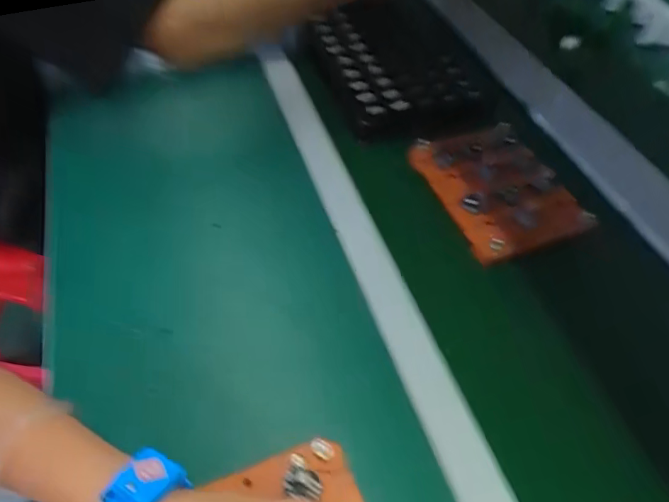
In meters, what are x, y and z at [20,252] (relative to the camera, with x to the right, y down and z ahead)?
(-0.509, 0.003, 0.777)

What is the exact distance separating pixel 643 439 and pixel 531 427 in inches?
5.26

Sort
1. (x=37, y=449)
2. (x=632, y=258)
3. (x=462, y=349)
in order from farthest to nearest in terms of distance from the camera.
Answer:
(x=462, y=349), (x=632, y=258), (x=37, y=449)

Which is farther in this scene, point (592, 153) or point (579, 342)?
point (592, 153)

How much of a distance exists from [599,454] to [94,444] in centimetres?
59.5

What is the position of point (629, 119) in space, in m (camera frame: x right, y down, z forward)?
(0.560, -0.250, 0.911)

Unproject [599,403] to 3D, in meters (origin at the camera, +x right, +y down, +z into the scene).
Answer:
(0.330, 0.190, 0.597)

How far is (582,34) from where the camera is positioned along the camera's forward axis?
3.608 ft

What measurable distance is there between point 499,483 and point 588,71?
3.131ft

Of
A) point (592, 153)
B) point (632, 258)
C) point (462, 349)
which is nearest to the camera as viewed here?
point (632, 258)

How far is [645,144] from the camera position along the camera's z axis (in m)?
0.90

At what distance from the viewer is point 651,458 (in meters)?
0.60

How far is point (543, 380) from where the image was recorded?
1.955ft

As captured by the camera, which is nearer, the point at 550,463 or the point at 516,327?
the point at 516,327

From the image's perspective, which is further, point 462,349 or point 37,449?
point 462,349

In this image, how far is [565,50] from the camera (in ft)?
3.73

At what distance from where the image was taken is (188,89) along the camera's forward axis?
2.345 ft

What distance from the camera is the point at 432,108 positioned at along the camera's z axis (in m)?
0.69

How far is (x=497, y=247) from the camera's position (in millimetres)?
516

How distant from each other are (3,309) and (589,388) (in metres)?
0.90

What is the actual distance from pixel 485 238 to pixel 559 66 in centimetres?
87.4

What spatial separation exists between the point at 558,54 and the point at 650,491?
0.96 meters

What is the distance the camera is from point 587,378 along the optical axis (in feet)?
1.93
